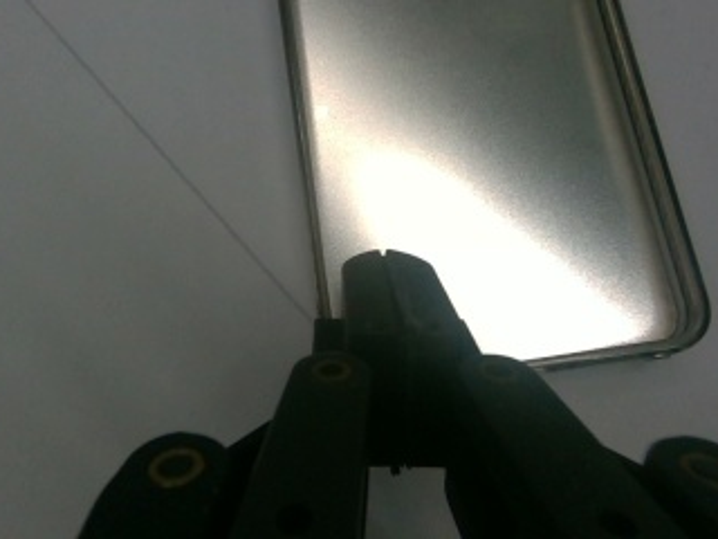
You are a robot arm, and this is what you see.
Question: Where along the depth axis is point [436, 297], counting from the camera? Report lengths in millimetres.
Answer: It's about 86 millimetres away.

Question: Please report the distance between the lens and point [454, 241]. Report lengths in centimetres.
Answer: I'd say 11.7 centimetres.

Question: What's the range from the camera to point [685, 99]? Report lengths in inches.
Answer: I'd estimate 4.7 inches.

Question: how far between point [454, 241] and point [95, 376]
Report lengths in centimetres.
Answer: Roughly 9.3 centimetres in a straight line.

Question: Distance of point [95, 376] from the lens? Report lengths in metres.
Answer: Maybe 0.116 metres.

